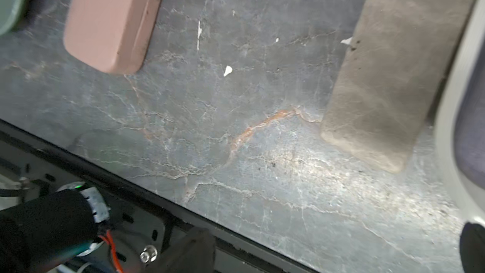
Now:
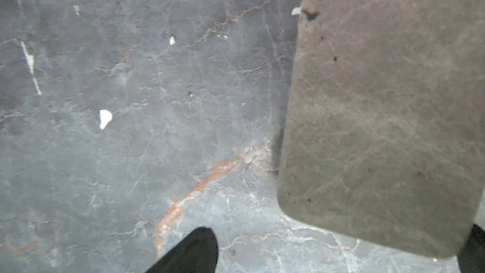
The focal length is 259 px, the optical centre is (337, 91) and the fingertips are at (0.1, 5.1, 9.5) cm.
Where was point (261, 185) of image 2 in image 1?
[301, 128]
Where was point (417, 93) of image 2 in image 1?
[391, 90]
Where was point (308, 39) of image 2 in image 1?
[349, 58]
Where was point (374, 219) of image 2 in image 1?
[363, 145]
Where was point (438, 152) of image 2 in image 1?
[397, 117]
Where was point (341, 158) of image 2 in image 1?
[354, 113]
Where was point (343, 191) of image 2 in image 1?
[351, 129]
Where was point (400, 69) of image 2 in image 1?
[386, 78]
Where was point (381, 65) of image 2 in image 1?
[378, 75]
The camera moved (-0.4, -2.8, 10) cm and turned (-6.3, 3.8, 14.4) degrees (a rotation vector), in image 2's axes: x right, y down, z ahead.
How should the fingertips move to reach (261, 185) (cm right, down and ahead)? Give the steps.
Match in image 1: (301, 128)
Lens distortion: small
Without the rotation = (301, 128) rotated by (6.3, -3.8, -14.4) degrees = (291, 110)
Disparity in y = 110 - 185 = -75 px
Pixels from centre = 110 - 91 = 19 px
Depth = (focal length × move down - pixels from centre × move ahead) / disparity = (259 × (-2.8) - 19 × 10) / (-75) = (-725.2 - 190) / (-75) = -915.2 / (-75) = 12.2 cm
Right of the camera ≈ -3.6 cm
Down from the camera ≈ 4.1 cm
From the fingertips = (right, down, depth) - fingertips = (-3.6, 4.1, 12.2) - (0.1, 5.1, 9.5) = (-3.7, -1.0, 2.7) cm
Would closing now pinch that exact spot? no
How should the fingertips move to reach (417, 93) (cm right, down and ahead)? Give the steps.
Match in image 1: (391, 90)
Lens distortion: small
Without the rotation = (391, 90) rotated by (6.3, -3.8, -14.4) degrees = (368, 51)
Disparity in x = 368 - 417 = -49 px
Pixels from centre = 368 - 337 = 31 px
Depth = (focal length × move right - pixels from centre × move ahead) / disparity = (259 × (-0.4) - 31 × 10) / (-49) = (-103.6 - 310) / (-49) = -413.6 / (-49) = 8.4 cm
Right of the camera = (x - centre x) × depth / focal length = (417 - 337) × 8.4 / 259 = 2.6 cm
Down from the camera = (y - centre y) × depth / focal length = (93 - 91) × 8.4 / 259 = 0.1 cm
From the fingertips = (right, down, depth) - fingertips = (2.6, 0.1, 8.4) - (0.1, 5.1, 9.5) = (2.5, -5.0, -1.1) cm
Would closing now pinch that exact spot? no
